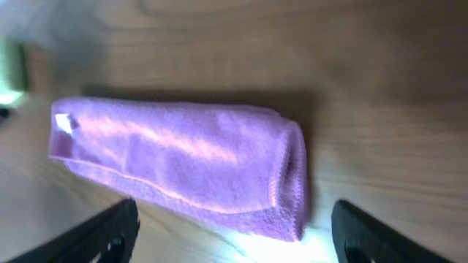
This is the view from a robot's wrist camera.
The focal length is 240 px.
> In this wrist-cam shot, is the purple cloth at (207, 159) on the left or the right side of the fingers?
left
> Depth of the purple cloth from the viewer?
180 mm
